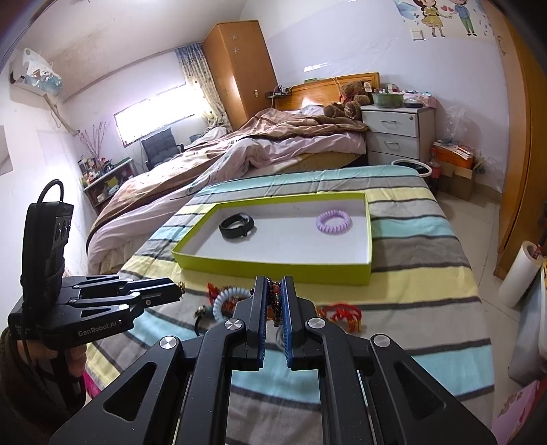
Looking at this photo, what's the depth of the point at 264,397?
Approx. 13.6 centimetres.
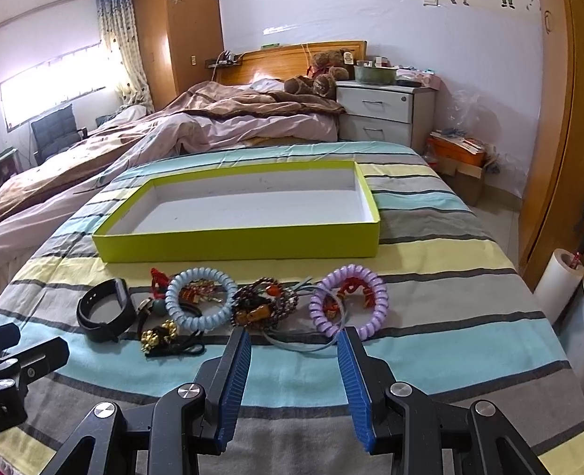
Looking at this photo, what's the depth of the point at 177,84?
Approx. 212.2 centimetres.
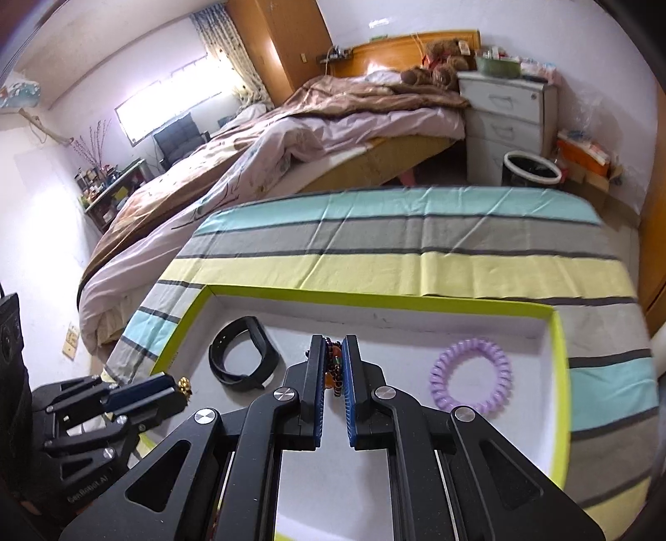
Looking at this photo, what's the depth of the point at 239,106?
Approx. 222.2 centimetres.
